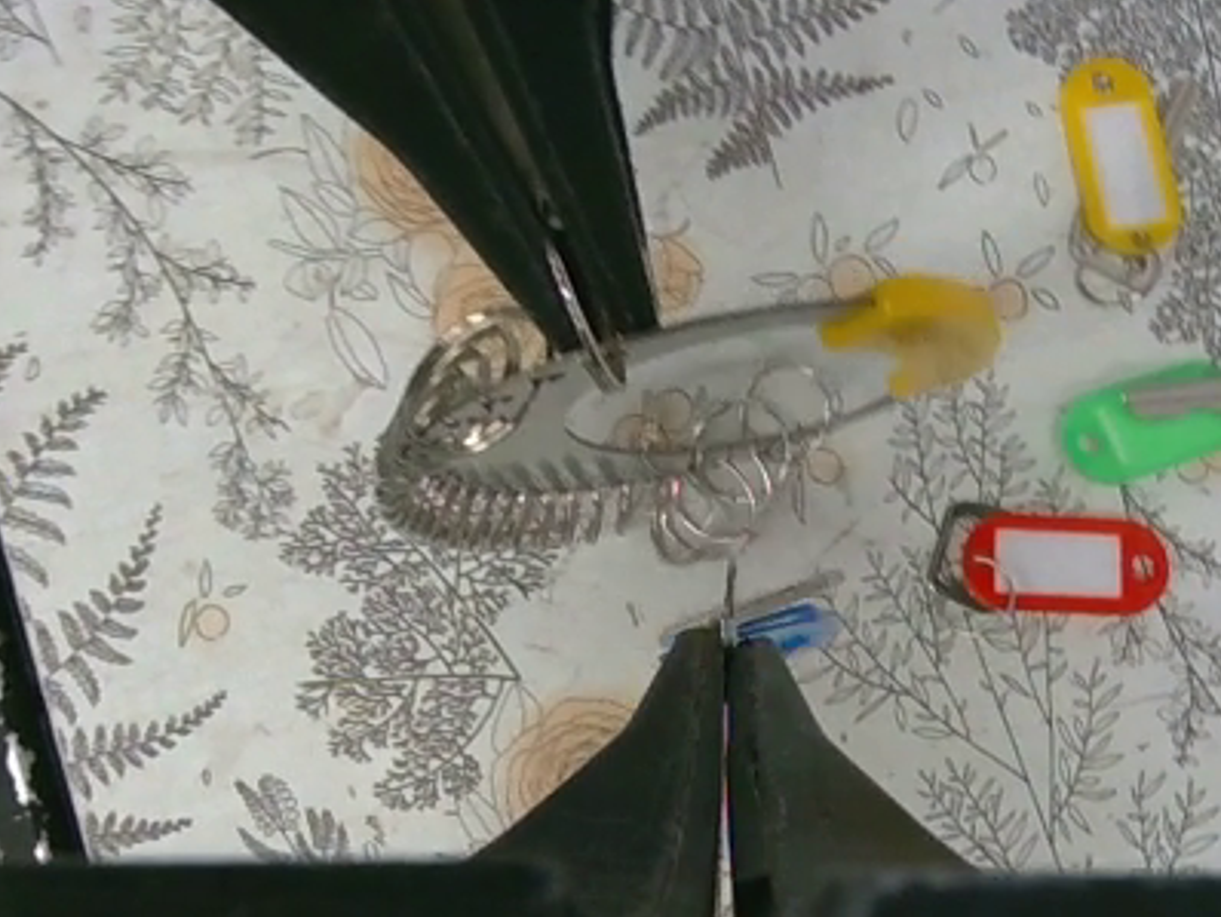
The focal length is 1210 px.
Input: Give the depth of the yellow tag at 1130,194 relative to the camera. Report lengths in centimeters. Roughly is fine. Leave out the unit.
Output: 28
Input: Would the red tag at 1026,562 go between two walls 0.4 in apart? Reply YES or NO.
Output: NO
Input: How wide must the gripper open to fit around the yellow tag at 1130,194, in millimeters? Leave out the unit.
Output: 22
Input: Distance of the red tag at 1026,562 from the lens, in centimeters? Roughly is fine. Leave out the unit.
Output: 27
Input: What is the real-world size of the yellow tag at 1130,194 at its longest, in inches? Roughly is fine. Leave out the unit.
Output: 2
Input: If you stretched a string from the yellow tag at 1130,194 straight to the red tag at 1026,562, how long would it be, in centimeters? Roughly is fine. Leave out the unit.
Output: 9
